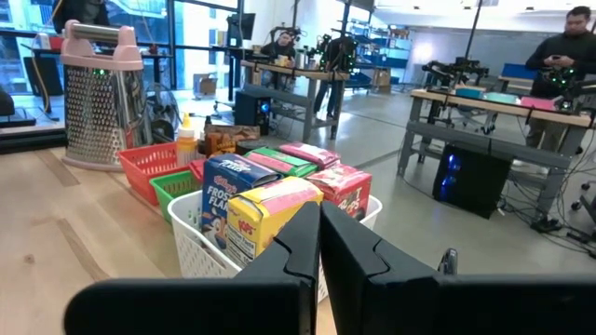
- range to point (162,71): 3.48m
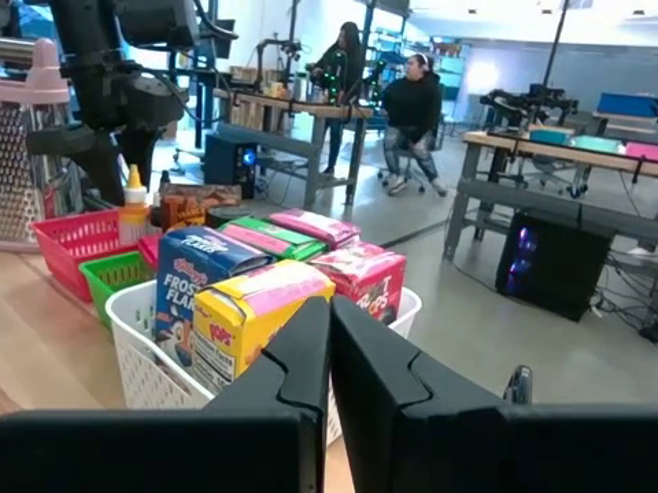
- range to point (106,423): 0.03m
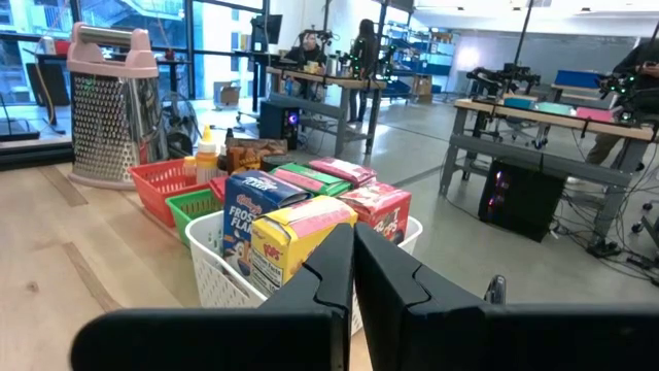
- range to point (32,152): 0.58m
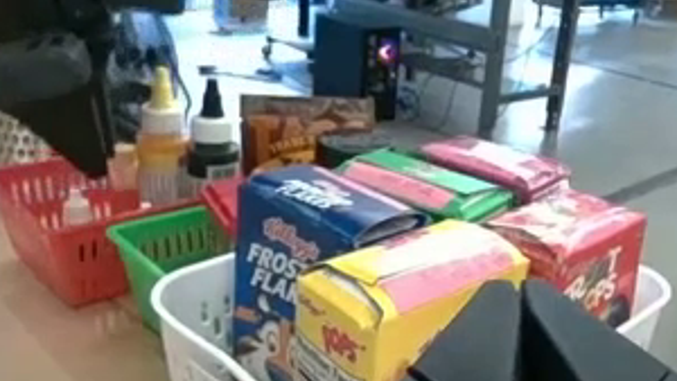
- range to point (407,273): 0.23m
